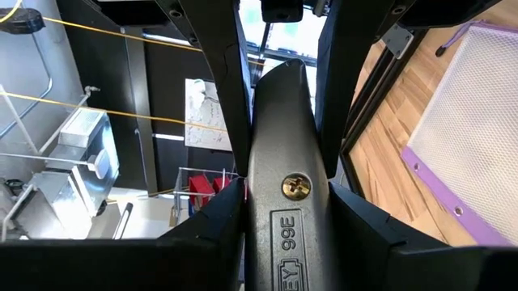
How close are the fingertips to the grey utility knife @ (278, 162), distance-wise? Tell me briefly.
The grey utility knife @ (278, 162) sits 23 millimeters from the gripper's fingertips.

